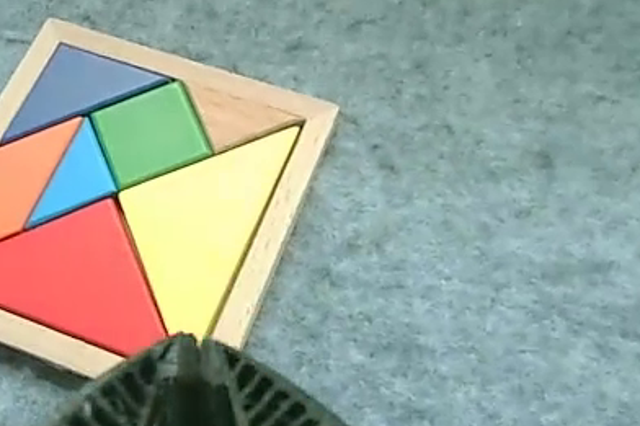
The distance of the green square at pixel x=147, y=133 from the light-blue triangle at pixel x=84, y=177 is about 28 mm.
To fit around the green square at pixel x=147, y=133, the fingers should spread 36 mm.
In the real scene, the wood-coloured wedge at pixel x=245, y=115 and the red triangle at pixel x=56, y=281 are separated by 89 mm, point to point.
